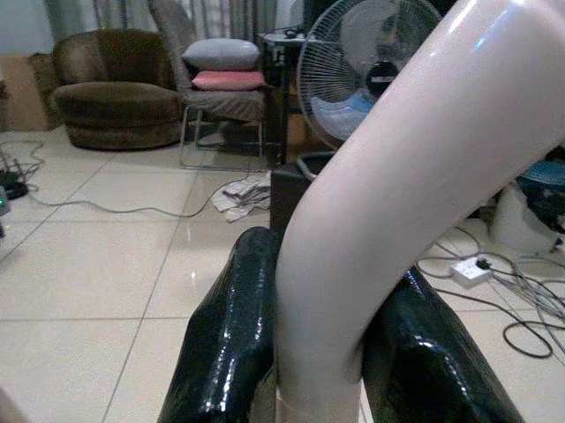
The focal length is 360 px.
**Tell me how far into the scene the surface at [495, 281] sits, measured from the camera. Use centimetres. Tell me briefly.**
About 106.5 cm.

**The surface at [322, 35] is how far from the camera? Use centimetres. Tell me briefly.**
Estimated at 90.6 cm.

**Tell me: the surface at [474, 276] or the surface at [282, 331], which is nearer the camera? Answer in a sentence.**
The surface at [282, 331] is the nearer one.

